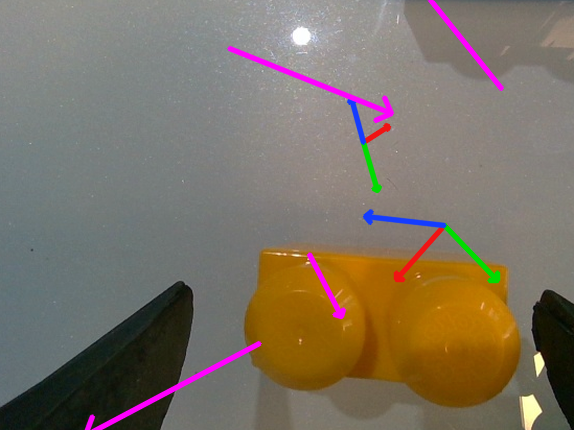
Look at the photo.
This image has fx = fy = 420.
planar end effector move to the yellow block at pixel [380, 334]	right 0.5 centimeters, down 0.4 centimeters
